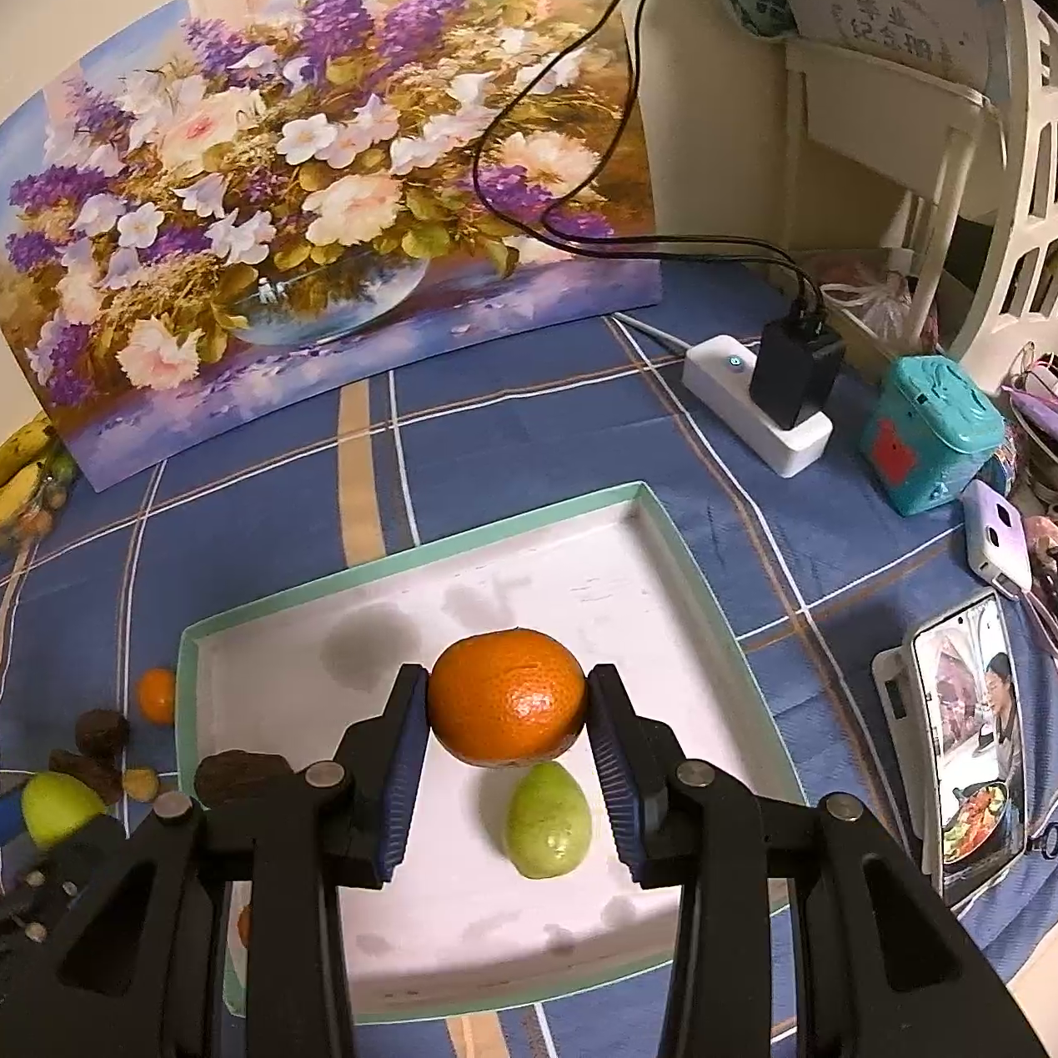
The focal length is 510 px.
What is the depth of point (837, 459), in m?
0.300
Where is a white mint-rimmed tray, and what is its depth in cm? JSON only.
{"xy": [599, 570], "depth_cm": 28.2}
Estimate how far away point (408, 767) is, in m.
0.087
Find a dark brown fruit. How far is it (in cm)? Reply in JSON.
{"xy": [234, 774], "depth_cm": 21.6}
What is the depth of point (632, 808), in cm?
7.1
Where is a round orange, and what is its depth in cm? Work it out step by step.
Location: (503, 694)
Opposite edges: (428, 703), (585, 691)
Size in the image = √((585 − 428)² + (703 − 691)²) = 157 px
Physical size ≈ 3.4 cm
Depth = focal length × physical size ÷ size in the image = 510 × 3.4 ÷ 157 = 11.0 cm
